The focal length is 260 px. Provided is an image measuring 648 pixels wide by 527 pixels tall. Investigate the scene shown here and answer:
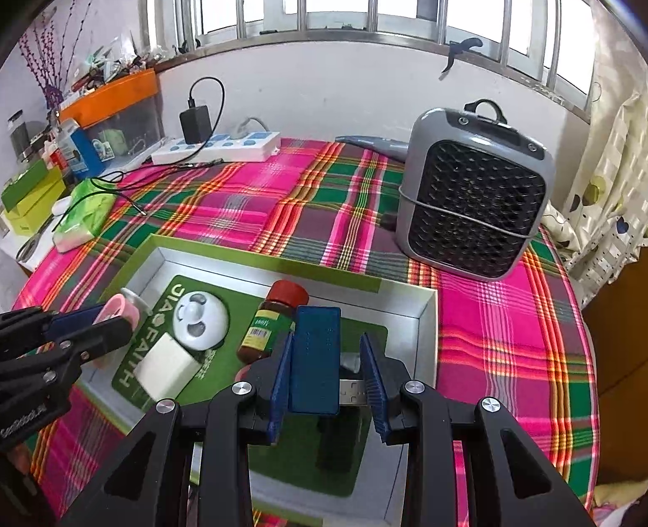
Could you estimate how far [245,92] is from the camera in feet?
1.53

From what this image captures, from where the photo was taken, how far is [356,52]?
37.6 cm

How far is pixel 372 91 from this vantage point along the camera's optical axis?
1.404 feet

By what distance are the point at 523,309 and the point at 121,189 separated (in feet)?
1.92

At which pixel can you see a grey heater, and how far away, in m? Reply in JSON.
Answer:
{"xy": [473, 198], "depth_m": 0.153}

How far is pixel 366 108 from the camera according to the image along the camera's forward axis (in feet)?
1.50

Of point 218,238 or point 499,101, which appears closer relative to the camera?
point 218,238

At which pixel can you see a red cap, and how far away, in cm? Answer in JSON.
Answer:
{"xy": [288, 293], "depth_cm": 15.9}

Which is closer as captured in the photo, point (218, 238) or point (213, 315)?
point (213, 315)

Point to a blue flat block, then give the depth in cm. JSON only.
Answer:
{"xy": [317, 357], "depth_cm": 10.9}

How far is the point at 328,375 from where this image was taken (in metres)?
0.10

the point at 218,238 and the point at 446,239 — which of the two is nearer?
the point at 446,239

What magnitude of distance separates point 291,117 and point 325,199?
1.110 ft

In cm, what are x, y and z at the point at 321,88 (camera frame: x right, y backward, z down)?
(-0.6, -44.3, -36.1)

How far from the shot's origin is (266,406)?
0.07 meters

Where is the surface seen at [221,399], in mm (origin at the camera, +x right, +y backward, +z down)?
(-33, -69, 43)

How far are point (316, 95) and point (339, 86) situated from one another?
52 mm

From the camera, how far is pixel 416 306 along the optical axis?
16.6 cm

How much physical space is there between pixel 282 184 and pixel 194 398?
0.26 m

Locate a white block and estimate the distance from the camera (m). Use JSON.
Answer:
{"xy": [167, 366], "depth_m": 0.130}

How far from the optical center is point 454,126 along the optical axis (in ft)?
0.43
